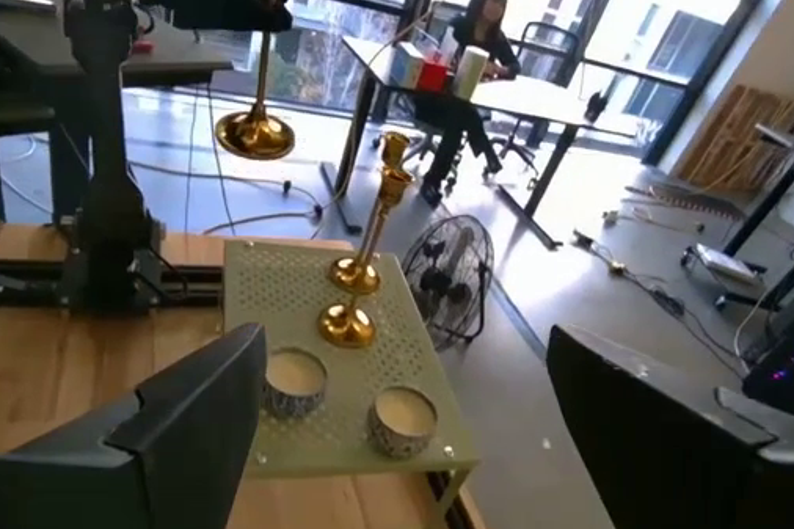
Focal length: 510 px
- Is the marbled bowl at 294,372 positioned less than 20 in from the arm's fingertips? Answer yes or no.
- yes
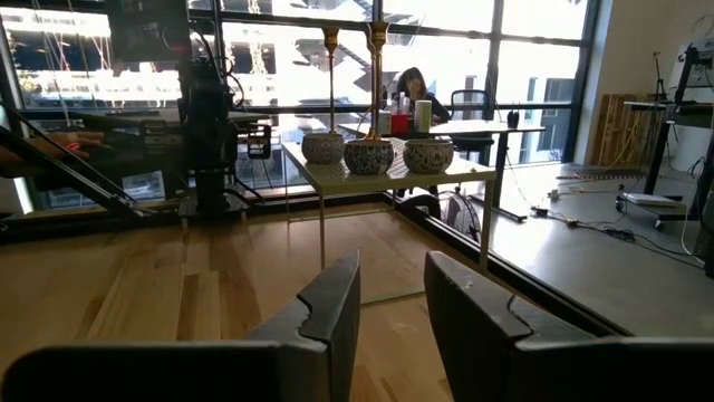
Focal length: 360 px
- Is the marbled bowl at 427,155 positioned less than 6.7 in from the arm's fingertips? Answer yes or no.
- no
